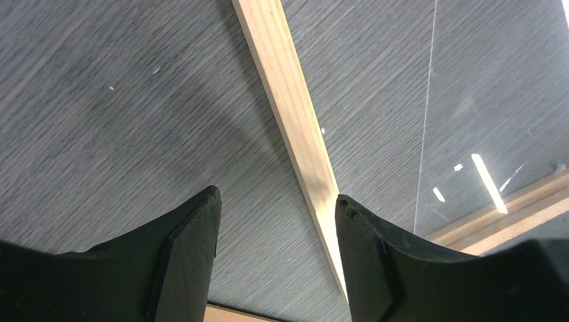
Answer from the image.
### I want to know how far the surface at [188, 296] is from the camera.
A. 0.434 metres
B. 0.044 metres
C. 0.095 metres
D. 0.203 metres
C

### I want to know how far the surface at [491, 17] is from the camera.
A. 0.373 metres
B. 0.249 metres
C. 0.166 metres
C

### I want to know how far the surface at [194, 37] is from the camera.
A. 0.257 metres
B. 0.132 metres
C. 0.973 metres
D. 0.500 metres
B

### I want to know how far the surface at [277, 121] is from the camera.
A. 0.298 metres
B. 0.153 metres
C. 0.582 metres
B

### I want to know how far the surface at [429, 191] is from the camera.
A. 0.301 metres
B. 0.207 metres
B

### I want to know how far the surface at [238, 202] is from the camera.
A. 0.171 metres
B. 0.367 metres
A

